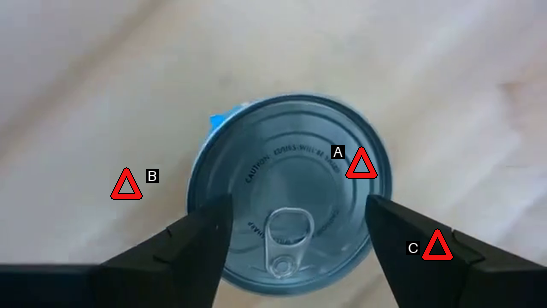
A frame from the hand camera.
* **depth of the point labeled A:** 4.3 in
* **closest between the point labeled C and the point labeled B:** the point labeled C
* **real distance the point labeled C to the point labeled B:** 4.9 in
